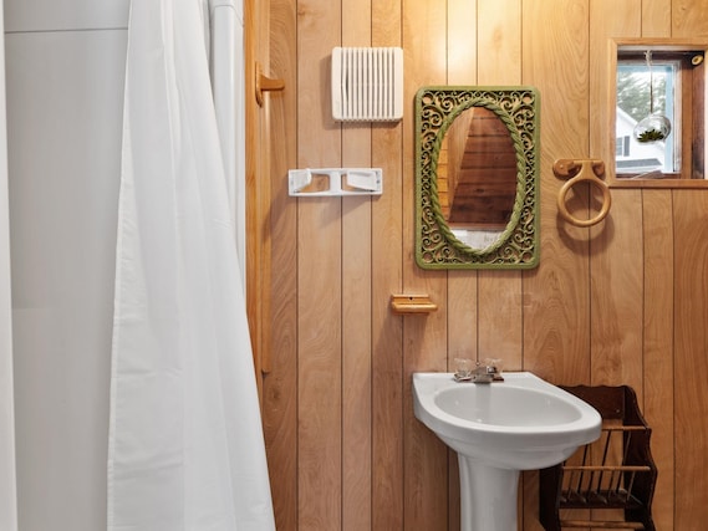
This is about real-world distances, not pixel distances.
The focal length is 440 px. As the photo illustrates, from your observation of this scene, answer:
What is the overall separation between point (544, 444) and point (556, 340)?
0.54 metres

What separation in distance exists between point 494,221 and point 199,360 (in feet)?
3.93

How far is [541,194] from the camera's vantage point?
5.12ft

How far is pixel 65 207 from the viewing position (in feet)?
1.79

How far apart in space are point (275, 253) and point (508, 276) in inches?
32.4

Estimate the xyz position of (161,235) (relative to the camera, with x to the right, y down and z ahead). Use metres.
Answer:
(-0.25, -0.04, 0.57)

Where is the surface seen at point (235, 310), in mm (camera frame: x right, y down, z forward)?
(-183, 70, 680)

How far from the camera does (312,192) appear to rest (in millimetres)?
1530

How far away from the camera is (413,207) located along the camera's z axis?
5.07ft

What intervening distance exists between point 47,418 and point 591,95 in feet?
5.80

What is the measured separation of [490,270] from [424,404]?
1.79ft

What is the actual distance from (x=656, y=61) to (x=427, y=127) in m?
0.90

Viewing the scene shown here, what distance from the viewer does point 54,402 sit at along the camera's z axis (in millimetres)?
536

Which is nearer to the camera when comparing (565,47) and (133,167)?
(133,167)

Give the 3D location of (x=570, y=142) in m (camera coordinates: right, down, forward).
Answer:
(0.76, -0.43, 1.56)

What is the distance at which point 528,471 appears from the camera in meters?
1.54

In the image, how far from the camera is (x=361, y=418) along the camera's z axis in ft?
5.06

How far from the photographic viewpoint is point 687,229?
1.57m

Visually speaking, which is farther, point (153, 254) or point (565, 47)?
point (565, 47)

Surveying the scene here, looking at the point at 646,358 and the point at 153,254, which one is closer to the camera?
the point at 153,254

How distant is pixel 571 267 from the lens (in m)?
1.57
